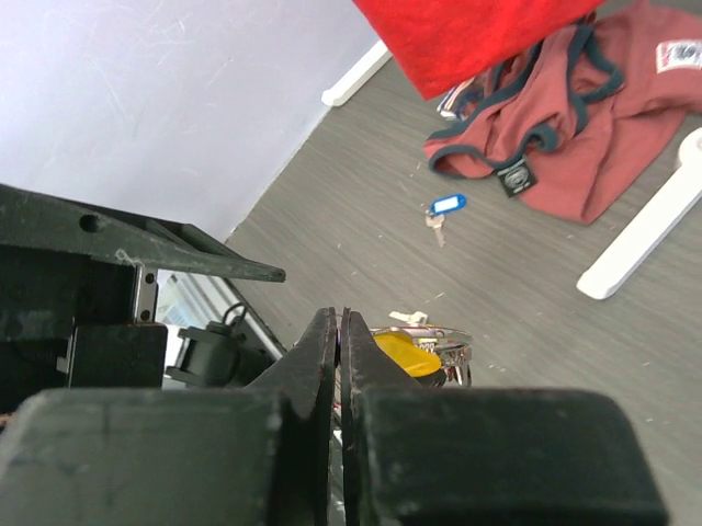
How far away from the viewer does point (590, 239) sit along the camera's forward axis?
47.2 cm

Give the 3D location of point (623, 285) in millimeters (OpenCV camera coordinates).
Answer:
(287, 18, 440)

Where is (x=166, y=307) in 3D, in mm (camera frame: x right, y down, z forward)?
(-339, 75, 813)

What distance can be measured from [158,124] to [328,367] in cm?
70.4

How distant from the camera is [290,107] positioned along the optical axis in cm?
80.1

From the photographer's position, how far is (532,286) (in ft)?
1.595

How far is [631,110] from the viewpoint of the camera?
1.536 ft

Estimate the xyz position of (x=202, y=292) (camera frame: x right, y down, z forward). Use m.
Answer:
(-0.257, 0.043, 0.774)

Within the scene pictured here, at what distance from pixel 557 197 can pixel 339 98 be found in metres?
0.425

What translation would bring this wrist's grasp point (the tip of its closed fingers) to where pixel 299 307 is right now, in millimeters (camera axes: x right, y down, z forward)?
(-66, 42, 501)

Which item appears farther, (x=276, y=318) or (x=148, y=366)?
(x=276, y=318)

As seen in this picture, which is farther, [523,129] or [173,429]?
[523,129]

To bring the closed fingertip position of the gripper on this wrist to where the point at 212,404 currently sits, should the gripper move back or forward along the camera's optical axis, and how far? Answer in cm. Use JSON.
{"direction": "back", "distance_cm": 11.5}

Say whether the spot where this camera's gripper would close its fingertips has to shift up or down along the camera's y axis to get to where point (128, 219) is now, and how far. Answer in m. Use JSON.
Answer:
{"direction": "up", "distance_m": 0.041}

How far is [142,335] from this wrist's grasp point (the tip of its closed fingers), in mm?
124

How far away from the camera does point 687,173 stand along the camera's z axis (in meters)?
0.426

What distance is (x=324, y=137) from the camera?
762 millimetres

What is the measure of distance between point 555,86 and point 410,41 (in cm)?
17.0

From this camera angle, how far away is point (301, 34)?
73.9cm

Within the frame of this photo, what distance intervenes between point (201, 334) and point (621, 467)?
538 mm

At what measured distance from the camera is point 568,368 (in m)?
0.439

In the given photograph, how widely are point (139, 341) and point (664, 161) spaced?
53.3 cm

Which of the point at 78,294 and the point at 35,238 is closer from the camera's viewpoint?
the point at 35,238

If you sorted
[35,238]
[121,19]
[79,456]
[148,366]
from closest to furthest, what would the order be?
[79,456]
[35,238]
[148,366]
[121,19]

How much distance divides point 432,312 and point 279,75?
0.505m

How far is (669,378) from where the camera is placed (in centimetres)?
39.3

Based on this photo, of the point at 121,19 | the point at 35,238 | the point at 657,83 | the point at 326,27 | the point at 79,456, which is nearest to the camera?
the point at 79,456
